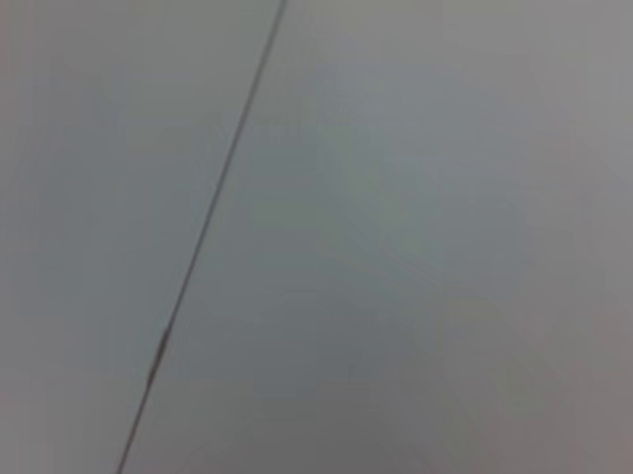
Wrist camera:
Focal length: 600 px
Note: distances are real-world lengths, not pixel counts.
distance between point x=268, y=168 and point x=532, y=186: 8 in
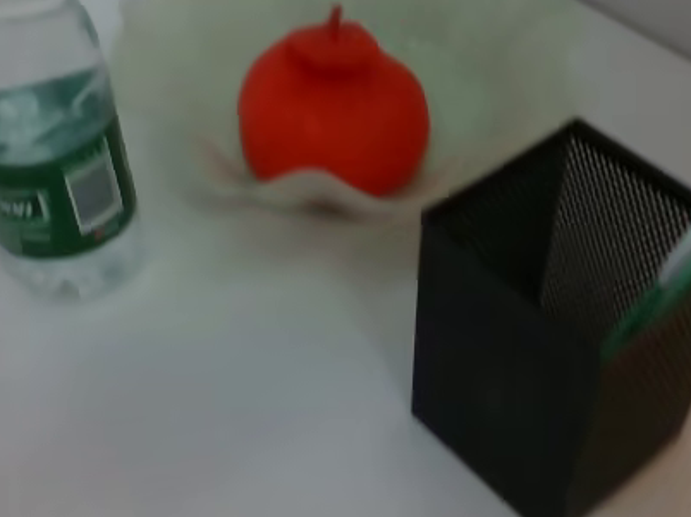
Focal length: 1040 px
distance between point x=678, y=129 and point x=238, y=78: 9 in
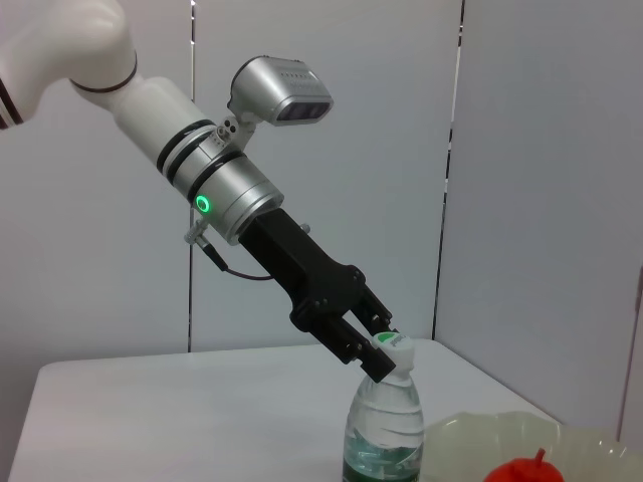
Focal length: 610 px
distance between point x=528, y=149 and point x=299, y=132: 13 in
